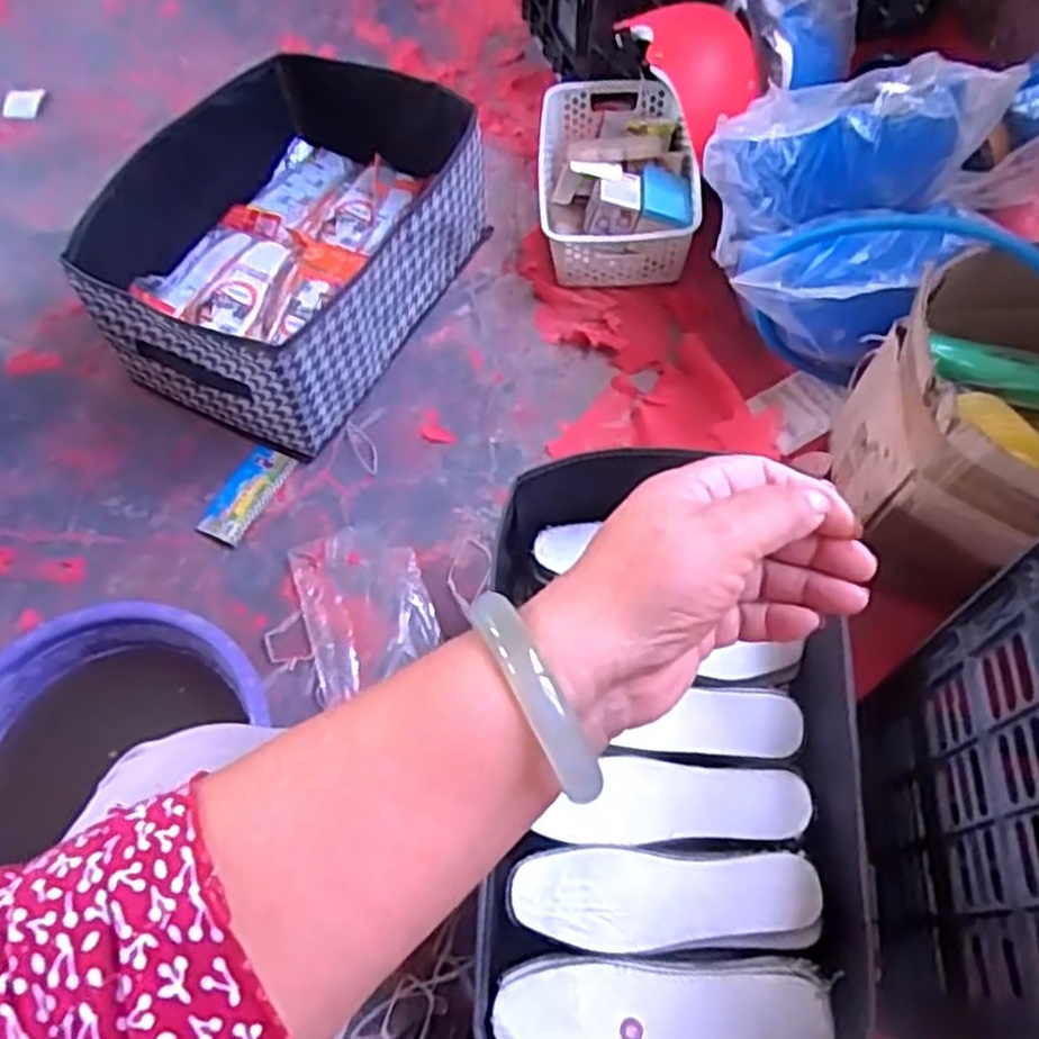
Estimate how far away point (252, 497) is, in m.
0.926
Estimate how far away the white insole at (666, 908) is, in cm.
61.5
